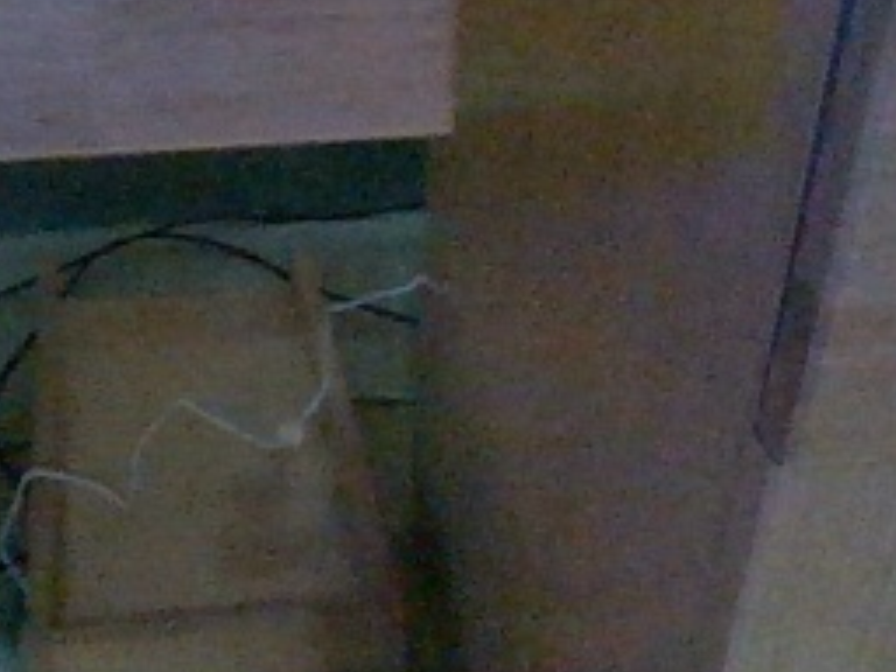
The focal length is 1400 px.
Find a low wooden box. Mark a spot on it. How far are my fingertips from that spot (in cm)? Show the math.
Where the fingertips would meet: pixel (400, 540), depth: about 10.0 cm
Low wooden box: pixel (215, 568), depth: about 102.6 cm
Forward = object depth - fingertip depth = 102.6 - 10.0 = 92.6 cm
Right of the fingertips: about -6.4 cm
Down from the fingertips: about 22.9 cm
Total distance = sqrt(forward^2 + right^2 + down^2) = sqrt(92.6^2 + (-6.4)^2 + 22.9^2) = 95.6 cm
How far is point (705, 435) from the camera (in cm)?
46.5
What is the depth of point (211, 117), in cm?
31.7
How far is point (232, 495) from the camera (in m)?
1.089
